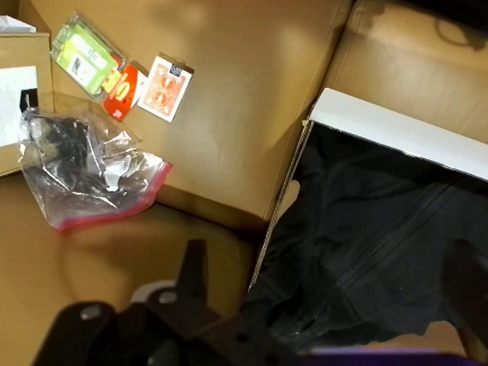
distance from the brown box at column 2, row 63 to the green packet at column 84, row 54 = 13.4 cm
true width of the green packet = 11.7 cm
